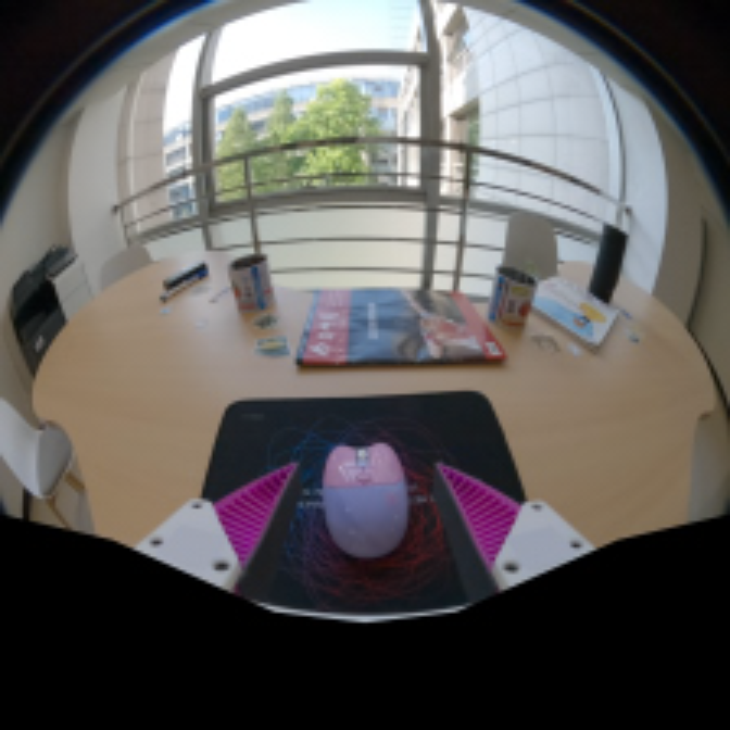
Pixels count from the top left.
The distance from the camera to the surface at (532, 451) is 0.25 m.
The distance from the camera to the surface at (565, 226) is 1.43 m.
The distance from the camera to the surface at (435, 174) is 1.36 m.
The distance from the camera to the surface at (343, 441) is 0.27 m.
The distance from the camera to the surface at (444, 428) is 0.28 m.
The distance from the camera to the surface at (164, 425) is 0.27 m.
